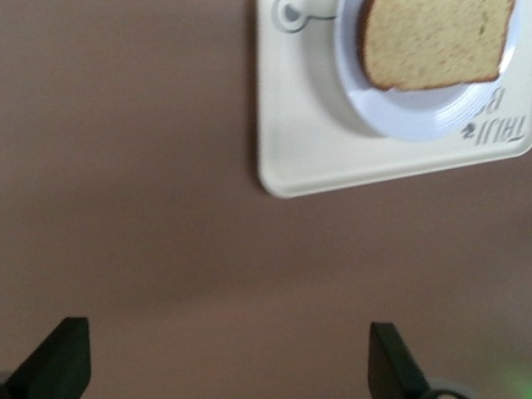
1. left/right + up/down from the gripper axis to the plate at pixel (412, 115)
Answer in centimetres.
It's 16.8 cm right and 8.6 cm up.
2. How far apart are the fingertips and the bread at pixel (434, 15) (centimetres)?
Around 34.6 cm to the bread at pixel (434, 15).
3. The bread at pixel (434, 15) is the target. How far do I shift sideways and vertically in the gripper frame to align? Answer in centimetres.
Shift 15.9 cm right and 17.0 cm up.
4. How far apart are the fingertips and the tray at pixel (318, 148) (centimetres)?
Around 33.0 cm to the tray at pixel (318, 148).
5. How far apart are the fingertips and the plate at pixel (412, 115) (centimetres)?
Around 38.6 cm to the plate at pixel (412, 115).
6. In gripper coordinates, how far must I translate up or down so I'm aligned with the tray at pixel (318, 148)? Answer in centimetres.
It's 5.3 cm up in the gripper's frame.
